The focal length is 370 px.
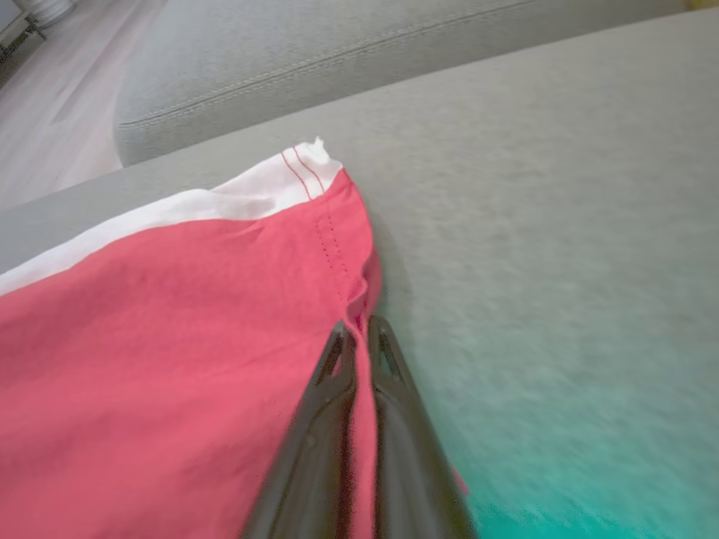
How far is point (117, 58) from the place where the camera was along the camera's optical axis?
62.10 inches

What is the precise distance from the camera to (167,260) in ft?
0.396

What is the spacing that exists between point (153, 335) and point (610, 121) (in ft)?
0.571

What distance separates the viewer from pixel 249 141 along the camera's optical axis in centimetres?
20.1

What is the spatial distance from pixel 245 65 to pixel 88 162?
109.1 cm

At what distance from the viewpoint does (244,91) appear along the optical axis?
0.337m

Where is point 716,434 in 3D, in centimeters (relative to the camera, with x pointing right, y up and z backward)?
(7.6, -3.5, -7.3)

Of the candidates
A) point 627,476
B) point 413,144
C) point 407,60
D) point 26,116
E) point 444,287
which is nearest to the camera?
point 627,476

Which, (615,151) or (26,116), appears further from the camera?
(26,116)

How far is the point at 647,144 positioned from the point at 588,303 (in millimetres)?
68

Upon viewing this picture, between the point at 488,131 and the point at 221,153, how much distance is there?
0.444 ft

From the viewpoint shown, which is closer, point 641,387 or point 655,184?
point 641,387

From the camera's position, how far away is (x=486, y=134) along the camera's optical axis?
14.8cm

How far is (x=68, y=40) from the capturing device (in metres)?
2.032

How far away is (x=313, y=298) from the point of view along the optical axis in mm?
107

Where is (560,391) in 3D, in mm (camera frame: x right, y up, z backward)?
(48, -29, -85)

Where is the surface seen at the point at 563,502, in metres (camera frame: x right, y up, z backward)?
(0.043, -0.049, -0.073)

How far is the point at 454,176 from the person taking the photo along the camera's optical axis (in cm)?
13.8

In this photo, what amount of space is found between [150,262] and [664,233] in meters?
0.155

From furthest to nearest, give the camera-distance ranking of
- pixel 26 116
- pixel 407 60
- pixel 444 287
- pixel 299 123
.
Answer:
1. pixel 26 116
2. pixel 407 60
3. pixel 299 123
4. pixel 444 287

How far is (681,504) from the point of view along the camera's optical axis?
6.8cm

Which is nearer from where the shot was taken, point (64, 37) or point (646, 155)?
point (646, 155)

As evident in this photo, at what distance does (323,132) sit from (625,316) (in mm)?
146
